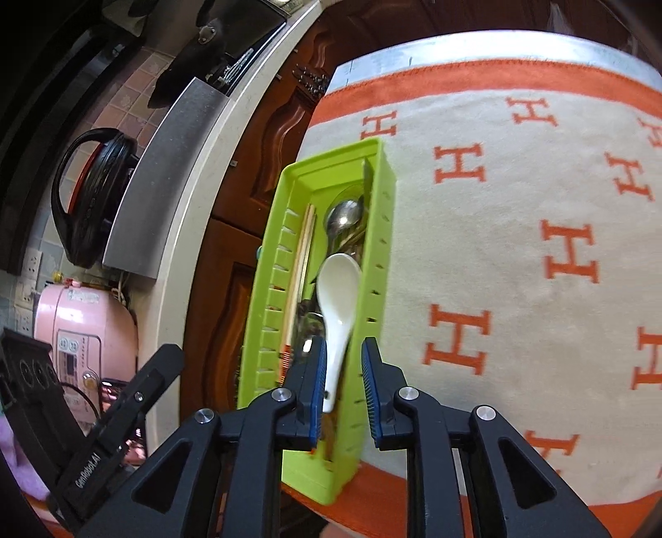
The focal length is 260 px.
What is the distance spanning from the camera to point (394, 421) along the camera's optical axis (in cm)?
7.1

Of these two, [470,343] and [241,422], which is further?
[470,343]

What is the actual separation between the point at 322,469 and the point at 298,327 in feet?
0.46

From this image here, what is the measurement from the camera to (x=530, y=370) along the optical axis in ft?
0.42

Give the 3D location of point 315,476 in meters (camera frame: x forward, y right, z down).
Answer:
(0.173, -0.024, 0.167)

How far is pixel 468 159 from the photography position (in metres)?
0.18

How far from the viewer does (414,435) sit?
0.204ft

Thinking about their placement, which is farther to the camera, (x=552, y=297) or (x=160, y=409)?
(x=160, y=409)

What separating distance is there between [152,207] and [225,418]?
34.4cm

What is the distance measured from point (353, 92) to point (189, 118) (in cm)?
26.6

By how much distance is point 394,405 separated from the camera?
0.07m

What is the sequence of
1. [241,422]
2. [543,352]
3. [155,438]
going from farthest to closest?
[155,438] > [543,352] > [241,422]

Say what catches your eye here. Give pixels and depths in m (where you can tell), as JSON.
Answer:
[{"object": "tray", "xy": [381, 265], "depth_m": 0.193}, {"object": "pink rice cooker", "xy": [83, 327]}, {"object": "black cooker", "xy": [91, 198]}, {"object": "cloth", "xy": [517, 231], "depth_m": 0.153}]

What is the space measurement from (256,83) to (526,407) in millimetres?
557

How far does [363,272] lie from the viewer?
6.49 inches

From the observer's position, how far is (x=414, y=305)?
0.19 m

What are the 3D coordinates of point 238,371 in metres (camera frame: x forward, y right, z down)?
(0.374, -0.171, 0.142)

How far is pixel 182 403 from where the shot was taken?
28.4 centimetres
